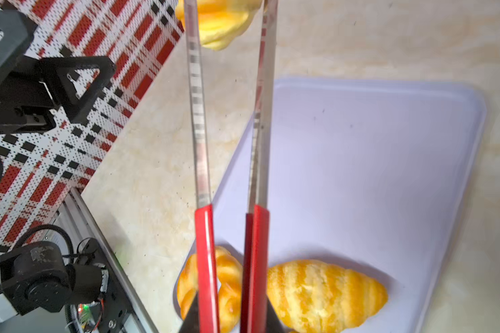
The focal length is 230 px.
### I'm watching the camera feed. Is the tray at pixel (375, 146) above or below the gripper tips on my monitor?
above

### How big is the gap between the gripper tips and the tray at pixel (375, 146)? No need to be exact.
27 cm

